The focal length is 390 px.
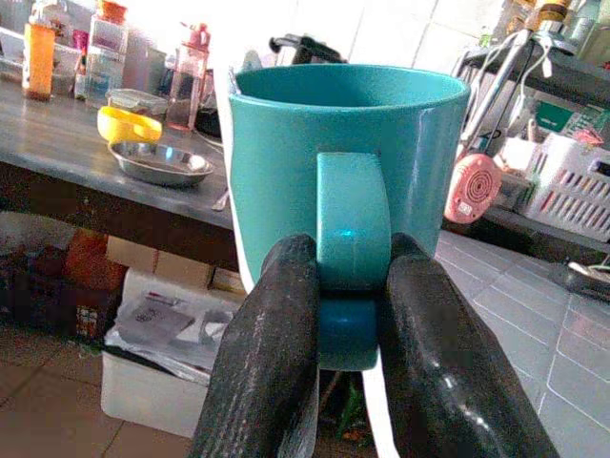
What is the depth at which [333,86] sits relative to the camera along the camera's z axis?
6.85 inches

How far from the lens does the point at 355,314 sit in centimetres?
8.2

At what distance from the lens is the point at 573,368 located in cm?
42.2

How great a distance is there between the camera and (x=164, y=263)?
3.554 feet

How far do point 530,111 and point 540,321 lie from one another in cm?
74.5

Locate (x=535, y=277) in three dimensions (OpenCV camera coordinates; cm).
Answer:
(44.8, 10.8, 74.4)

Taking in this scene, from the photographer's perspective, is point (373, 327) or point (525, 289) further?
point (525, 289)

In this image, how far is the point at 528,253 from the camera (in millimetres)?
970

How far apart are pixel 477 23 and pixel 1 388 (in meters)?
1.612

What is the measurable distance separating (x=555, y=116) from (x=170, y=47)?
1.119 meters

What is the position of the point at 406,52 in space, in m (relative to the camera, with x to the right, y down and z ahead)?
(0.300, -0.498, 1.133)

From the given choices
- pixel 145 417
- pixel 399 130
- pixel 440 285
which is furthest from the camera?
pixel 145 417

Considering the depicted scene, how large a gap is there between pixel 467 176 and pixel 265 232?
2.484ft

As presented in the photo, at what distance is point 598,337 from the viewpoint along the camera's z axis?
540 millimetres

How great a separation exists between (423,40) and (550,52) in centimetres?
41.7

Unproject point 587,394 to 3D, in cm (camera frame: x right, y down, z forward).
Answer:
(27.9, 17.1, 37.8)

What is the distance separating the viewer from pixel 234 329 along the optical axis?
65mm

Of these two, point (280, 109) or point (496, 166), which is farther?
point (496, 166)

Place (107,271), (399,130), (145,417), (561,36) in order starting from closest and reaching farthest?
1. (399,130)
2. (561,36)
3. (145,417)
4. (107,271)

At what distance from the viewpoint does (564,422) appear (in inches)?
12.59

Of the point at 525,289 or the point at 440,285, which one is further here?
the point at 525,289

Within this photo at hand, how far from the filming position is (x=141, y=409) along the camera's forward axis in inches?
38.33
